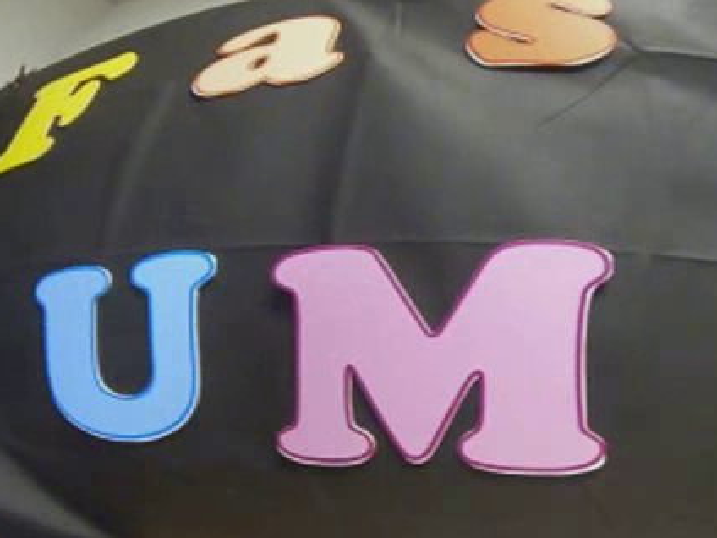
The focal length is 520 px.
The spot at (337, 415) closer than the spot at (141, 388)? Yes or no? yes
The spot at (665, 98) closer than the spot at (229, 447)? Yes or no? yes
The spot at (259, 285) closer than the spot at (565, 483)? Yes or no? no
